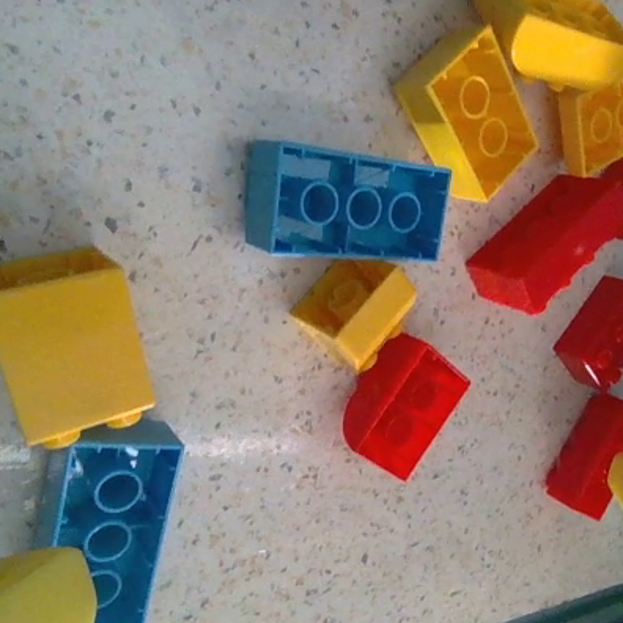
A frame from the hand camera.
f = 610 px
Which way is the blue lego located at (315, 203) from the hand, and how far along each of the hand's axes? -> 2.4 cm left; 3.1 cm up; 11.9 cm forward.
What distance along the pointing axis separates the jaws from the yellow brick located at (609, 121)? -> 19.7 cm.
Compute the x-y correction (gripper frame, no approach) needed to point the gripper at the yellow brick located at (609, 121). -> 8.6 cm right; 4.7 cm up.
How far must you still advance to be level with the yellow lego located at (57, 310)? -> 6.2 cm.
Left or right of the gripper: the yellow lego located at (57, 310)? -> Left.
